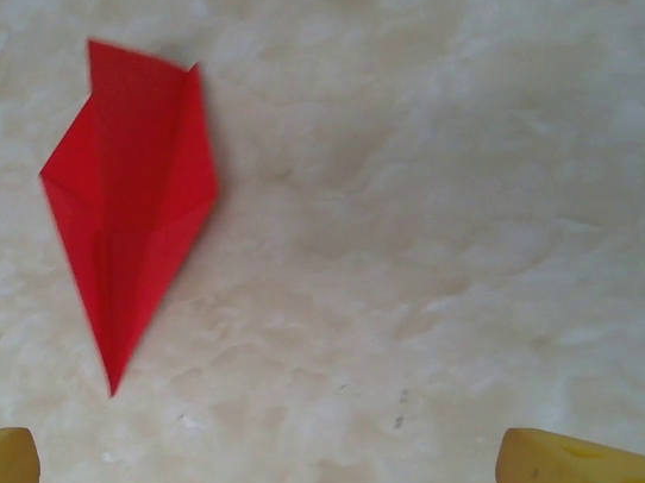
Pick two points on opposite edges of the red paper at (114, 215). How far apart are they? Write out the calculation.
Physical size ≈ 9.3 cm
Endpoints: (45, 190), (192, 244)
Size in the image = sqrt((192 - 45)^2 + (244 - 190)^2) = 157 px
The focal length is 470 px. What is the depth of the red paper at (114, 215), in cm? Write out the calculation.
Distance = focal length * physical size / size in the image = 470 * 9.3 / 157 = 27.8 cm
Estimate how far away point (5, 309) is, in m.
0.30
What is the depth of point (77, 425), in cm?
27.4
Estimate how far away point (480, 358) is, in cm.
24.4
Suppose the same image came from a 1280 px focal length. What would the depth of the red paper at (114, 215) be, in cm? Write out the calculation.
Distance = focal length * physical size / size in the image = 1280 * 9.3 / 157 = 75.8 cm
